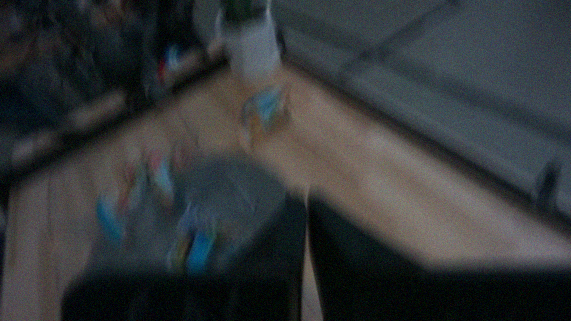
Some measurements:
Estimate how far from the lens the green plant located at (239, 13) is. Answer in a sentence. The depth is 64.1 cm.
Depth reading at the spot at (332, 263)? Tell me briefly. Depth: 7.6 cm.
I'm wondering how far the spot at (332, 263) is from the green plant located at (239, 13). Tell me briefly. Around 67.2 cm.
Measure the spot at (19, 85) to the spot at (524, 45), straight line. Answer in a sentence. The distance is about 287.7 cm.
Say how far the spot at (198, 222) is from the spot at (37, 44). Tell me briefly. Looks like 147.8 cm.
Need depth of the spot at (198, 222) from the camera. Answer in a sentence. The spot at (198, 222) sits about 44.6 cm away.
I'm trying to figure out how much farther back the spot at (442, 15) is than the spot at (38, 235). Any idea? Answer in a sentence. That's about 171.0 cm.
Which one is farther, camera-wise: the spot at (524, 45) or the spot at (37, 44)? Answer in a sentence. The spot at (524, 45) is the farther one.
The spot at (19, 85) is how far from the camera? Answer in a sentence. The camera is 138.3 cm from the spot at (19, 85).
